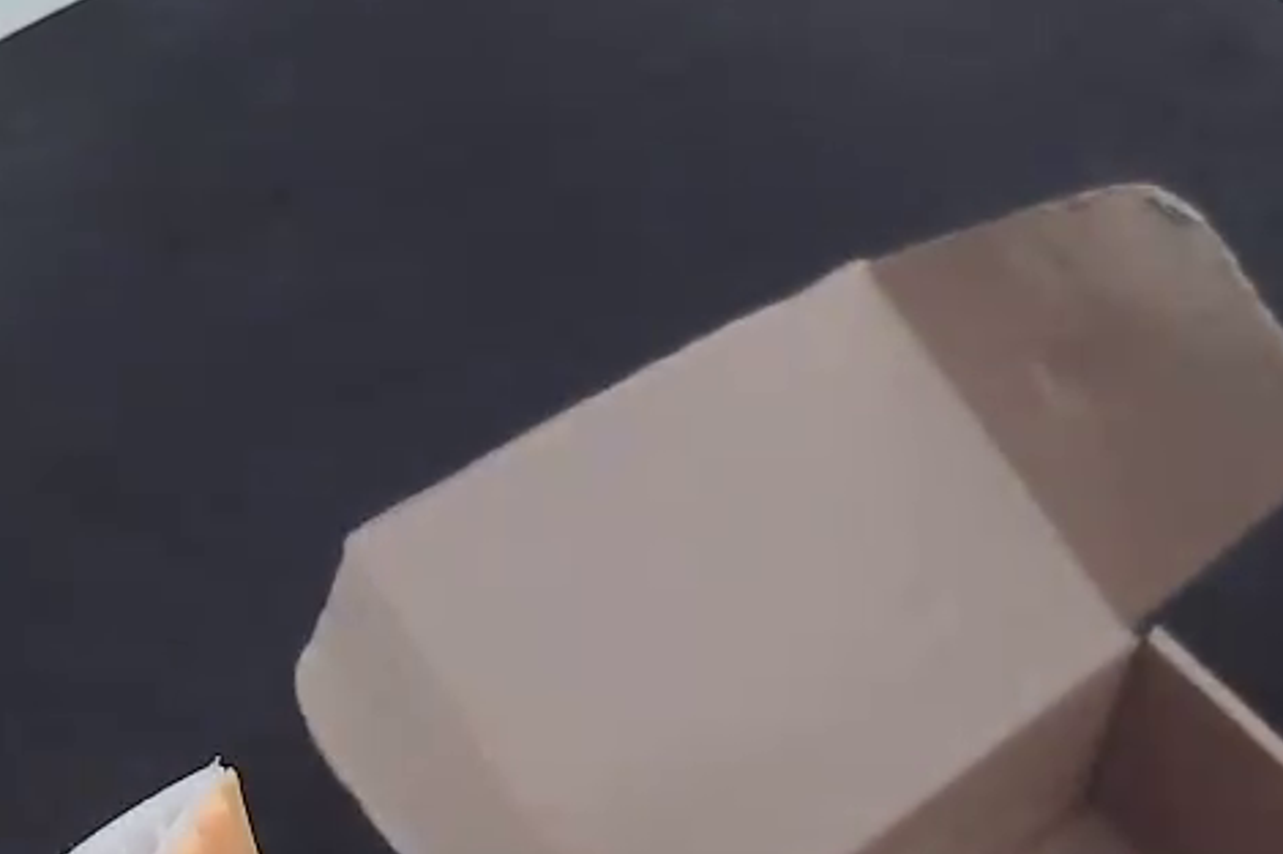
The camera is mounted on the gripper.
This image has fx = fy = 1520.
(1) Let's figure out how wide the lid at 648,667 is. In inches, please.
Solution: 5.0 in
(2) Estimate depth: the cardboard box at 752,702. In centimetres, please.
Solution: 35.7 cm
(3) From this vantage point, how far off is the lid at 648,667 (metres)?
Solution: 0.352 m
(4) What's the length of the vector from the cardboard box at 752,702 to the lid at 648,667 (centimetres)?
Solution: 2.6 cm
